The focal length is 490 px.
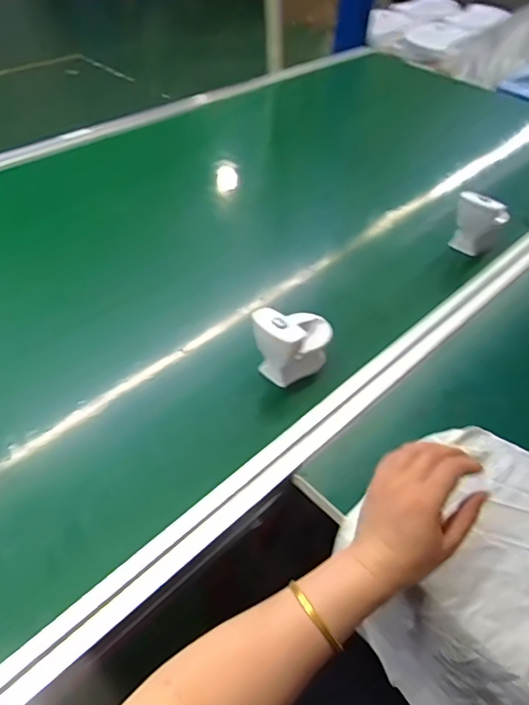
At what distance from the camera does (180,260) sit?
4.989ft

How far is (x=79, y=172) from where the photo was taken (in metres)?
1.331

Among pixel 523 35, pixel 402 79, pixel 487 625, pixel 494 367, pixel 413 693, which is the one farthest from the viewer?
pixel 523 35

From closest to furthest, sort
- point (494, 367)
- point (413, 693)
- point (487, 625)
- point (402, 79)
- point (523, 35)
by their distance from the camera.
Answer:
point (487, 625)
point (413, 693)
point (494, 367)
point (402, 79)
point (523, 35)

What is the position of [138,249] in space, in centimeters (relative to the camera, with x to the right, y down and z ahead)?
(-37.7, -30.6, 145.6)

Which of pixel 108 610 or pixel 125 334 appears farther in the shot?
pixel 125 334

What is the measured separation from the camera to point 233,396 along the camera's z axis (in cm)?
70.5

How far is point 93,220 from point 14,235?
23.3 centimetres

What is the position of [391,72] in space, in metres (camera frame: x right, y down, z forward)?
(0.313, -0.691, 1.254)

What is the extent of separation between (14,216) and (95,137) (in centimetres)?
51.3

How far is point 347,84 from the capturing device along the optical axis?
130.8 cm

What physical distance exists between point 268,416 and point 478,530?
32.7 cm

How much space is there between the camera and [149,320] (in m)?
1.578

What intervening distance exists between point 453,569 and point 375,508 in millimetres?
120

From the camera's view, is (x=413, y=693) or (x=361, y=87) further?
(x=361, y=87)

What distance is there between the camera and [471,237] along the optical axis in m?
0.798

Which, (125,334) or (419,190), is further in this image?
(125,334)

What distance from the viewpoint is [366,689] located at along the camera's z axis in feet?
1.736

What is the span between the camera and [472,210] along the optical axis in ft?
2.555

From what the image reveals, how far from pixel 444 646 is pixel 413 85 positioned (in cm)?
123.0

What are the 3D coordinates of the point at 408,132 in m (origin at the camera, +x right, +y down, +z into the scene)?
(0.356, -0.548, 1.258)

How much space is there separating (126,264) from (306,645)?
1.309 meters

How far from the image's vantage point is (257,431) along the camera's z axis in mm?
741
